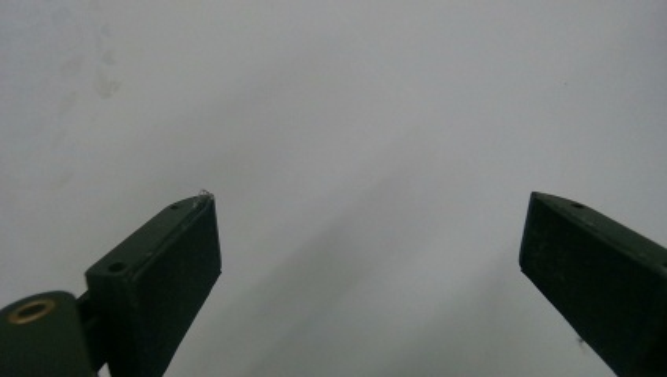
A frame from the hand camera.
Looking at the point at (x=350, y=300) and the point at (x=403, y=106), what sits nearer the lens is the point at (x=350, y=300).
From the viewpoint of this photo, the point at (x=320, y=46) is 0.196 m away.
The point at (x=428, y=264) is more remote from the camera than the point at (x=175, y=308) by 0.076 m.
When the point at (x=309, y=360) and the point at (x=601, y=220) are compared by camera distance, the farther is the point at (x=309, y=360).
